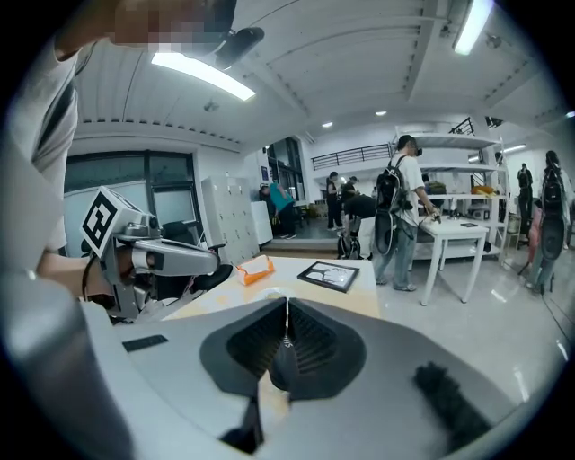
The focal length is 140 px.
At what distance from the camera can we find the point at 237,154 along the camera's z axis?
3.061 metres

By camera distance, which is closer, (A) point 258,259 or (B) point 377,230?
(A) point 258,259

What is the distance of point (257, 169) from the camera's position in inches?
144.28

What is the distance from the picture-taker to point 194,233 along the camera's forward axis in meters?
2.447

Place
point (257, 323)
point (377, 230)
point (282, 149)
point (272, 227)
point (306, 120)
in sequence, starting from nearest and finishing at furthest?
point (257, 323) < point (377, 230) < point (306, 120) < point (272, 227) < point (282, 149)

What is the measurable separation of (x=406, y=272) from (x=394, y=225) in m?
0.557

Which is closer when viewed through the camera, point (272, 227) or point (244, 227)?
point (244, 227)

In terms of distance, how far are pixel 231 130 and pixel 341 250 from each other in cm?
327.0

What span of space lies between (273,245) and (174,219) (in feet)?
7.035

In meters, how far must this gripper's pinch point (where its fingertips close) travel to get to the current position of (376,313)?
0.324

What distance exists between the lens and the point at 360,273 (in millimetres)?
468

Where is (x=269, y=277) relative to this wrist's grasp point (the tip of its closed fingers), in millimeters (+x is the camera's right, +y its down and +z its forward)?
(-80, 145, 457)

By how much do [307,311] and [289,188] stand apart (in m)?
4.889

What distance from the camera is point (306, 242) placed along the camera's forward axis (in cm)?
290.8

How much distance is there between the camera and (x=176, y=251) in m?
0.125

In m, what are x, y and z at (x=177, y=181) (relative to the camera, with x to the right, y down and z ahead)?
(-2.223, -0.974, 2.133)

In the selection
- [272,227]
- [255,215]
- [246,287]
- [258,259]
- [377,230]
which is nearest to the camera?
[246,287]

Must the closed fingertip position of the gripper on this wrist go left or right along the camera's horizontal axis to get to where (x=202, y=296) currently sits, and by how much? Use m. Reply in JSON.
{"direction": "left", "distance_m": 0.340}

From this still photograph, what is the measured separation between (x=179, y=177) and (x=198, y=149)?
2.235ft

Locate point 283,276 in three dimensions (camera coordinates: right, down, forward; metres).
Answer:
(-0.028, 0.191, 0.556)

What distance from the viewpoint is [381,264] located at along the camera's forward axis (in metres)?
1.373

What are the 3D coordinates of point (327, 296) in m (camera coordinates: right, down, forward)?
(0.115, 0.202, 0.386)

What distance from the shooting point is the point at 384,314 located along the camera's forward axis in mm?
1015

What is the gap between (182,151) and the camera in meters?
2.104

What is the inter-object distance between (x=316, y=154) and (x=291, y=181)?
49.36 inches

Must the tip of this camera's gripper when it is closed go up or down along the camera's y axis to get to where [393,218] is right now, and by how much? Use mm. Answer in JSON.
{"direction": "up", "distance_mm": 173}
